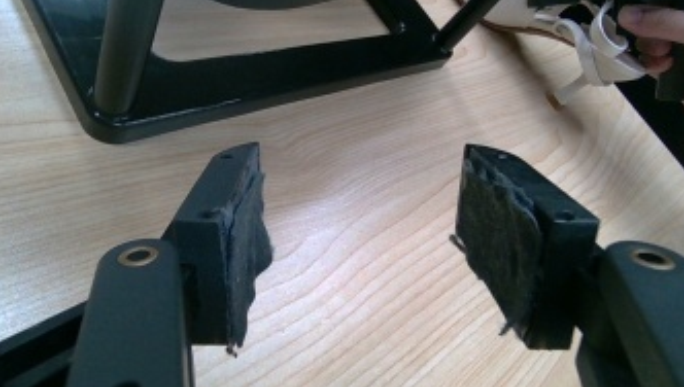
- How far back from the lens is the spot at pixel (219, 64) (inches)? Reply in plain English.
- The estimated depth of the spot at pixel (219, 64) from the camera is 8.6 inches.
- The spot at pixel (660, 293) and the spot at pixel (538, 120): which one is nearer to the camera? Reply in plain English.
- Between the spot at pixel (660, 293) and the spot at pixel (538, 120), the one that comes first in depth is the spot at pixel (660, 293).
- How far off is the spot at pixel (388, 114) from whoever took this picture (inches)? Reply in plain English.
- The distance between the camera and the spot at pixel (388, 114) comes out to 11.2 inches.
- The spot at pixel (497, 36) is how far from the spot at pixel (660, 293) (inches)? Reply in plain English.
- From the spot at pixel (660, 293) to the spot at pixel (497, 36) it is 16.3 inches.
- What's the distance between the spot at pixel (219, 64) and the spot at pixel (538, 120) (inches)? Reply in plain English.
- The direct distance between the spot at pixel (219, 64) and the spot at pixel (538, 120) works out to 11.2 inches.
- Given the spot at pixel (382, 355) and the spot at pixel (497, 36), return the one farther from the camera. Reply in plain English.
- Of the spot at pixel (382, 355) and the spot at pixel (497, 36), the one sitting further away is the spot at pixel (497, 36).
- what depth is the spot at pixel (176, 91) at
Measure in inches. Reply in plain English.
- The range from the camera to the spot at pixel (176, 91) is 7.8 inches.
